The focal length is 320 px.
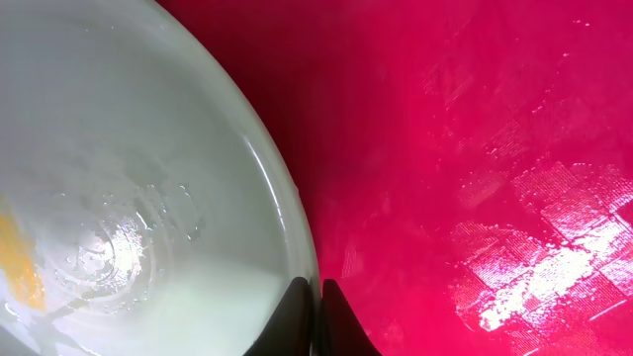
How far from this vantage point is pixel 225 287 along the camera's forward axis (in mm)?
115

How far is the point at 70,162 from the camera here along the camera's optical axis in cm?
10.8

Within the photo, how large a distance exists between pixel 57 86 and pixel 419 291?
133mm

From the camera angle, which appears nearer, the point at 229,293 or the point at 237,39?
the point at 237,39

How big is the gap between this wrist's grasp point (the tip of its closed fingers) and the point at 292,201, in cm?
2.9

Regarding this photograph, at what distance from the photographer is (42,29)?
0.097 meters

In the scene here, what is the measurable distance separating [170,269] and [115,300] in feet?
0.098

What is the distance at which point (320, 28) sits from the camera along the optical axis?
0.084 metres

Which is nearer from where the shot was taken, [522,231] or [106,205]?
[522,231]

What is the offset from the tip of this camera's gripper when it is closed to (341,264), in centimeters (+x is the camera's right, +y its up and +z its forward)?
(0.9, 0.7, 0.8)

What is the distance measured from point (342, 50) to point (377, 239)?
0.056 metres

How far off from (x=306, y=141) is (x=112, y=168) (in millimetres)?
67

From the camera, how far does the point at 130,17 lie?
0.302ft

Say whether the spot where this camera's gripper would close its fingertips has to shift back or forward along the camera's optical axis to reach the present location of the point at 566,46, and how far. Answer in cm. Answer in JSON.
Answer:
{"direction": "back", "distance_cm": 1.9}

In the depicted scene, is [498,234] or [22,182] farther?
[22,182]

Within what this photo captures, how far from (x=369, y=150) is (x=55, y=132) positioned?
0.103m

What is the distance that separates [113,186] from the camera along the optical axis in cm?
10.9

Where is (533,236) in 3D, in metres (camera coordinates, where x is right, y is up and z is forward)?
(0.062, -0.017, 0.090)

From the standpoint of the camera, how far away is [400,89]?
85 millimetres

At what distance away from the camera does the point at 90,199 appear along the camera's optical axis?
0.112m

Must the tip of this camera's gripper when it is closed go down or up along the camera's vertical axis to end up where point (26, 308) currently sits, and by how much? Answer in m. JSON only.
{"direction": "down", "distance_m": 0.019}

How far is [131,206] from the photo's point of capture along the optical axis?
111mm

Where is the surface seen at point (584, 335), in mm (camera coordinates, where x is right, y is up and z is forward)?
(81, -48, 96)

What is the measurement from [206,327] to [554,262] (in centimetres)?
11.8

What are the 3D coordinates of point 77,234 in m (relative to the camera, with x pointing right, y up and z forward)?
(-0.087, -0.021, 0.117)
